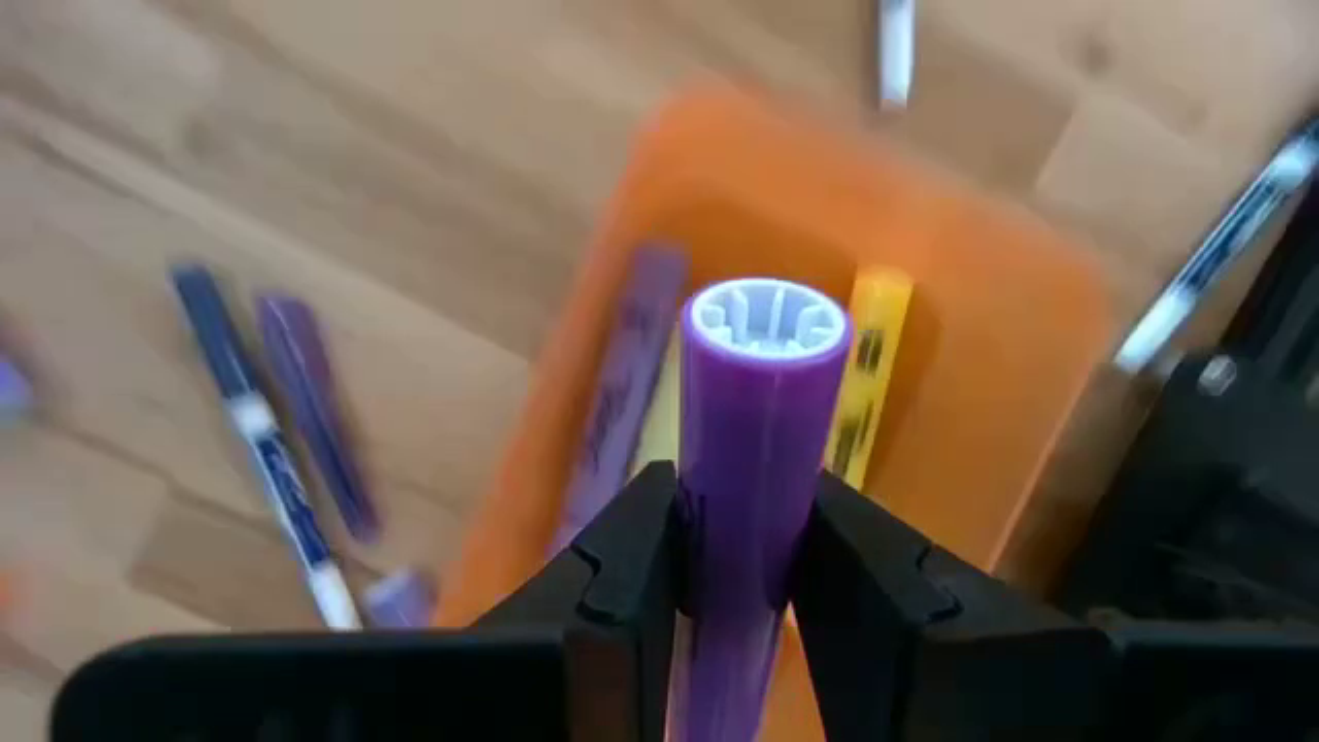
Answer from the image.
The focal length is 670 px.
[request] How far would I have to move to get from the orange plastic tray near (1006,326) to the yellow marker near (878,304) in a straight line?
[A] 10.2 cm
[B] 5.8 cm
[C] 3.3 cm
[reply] [B] 5.8 cm
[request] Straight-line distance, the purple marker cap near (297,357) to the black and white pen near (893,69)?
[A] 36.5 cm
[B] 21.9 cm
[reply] [B] 21.9 cm
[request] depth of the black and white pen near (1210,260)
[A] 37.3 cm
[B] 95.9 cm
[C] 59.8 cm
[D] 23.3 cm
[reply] [D] 23.3 cm
